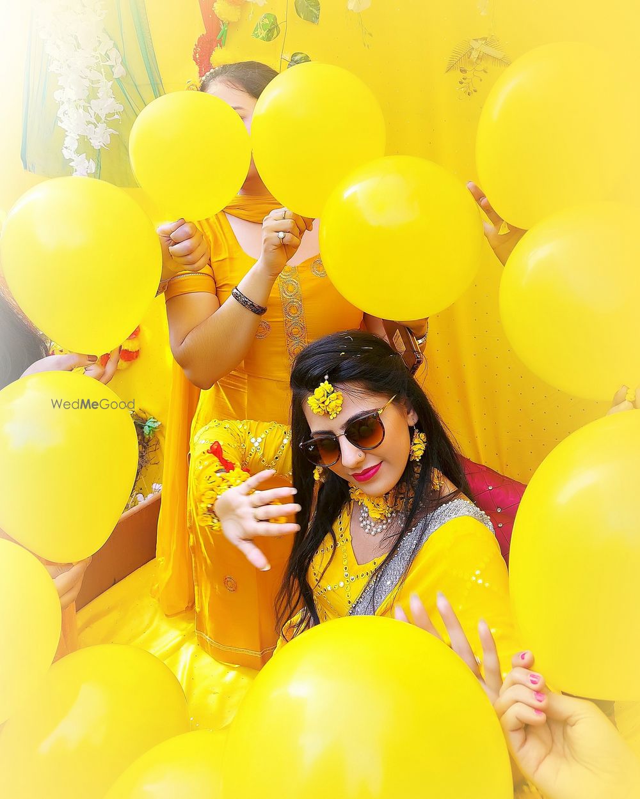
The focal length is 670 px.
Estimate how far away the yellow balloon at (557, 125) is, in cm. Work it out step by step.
Edges: (537, 47), (536, 224)
Real size ≈ 26.6 cm
Size in the image = √((537 - 536)² + (224 - 47)²) = 177 px
Depth = focal length · real size / size in the image = 670 · 26.6 / 177 = 100.7 cm
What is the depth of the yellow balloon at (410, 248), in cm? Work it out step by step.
Edges: (400, 155), (400, 321)
Real size ≈ 26.2 cm
Size in the image = 321 - 155 = 166 px
Depth = focal length · real size / size in the image = 670 · 26.2 / 166 = 105.7 cm
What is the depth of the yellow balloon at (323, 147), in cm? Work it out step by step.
Edges: (265, 187), (368, 88)
Real size ≈ 24.9 cm
Size in the image = √((368 - 265)² + (187 - 88)²) = 143 px
Depth = focal length · real size / size in the image = 670 · 24.9 / 143 = 116.7 cm
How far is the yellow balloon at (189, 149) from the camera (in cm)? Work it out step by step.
Edges: (190, 91), (190, 221)
Real size ≈ 23.4 cm
Size in the image = 221 - 91 = 130 px
Depth = focal length · real size / size in the image = 670 · 23.4 / 130 = 120.6 cm
